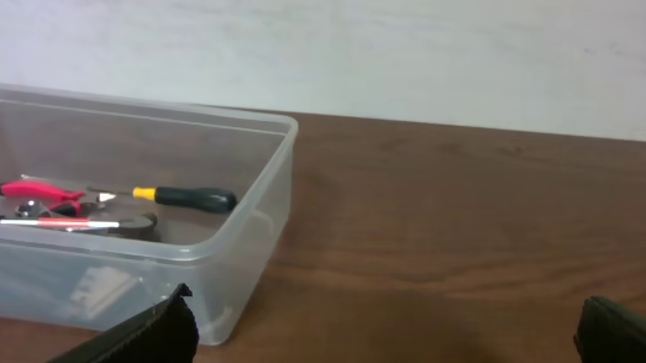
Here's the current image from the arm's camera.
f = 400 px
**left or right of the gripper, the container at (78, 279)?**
left

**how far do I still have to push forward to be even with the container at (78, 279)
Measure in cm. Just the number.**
11.4

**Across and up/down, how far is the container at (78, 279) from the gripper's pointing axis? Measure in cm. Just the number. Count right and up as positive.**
-17.8, -7.6

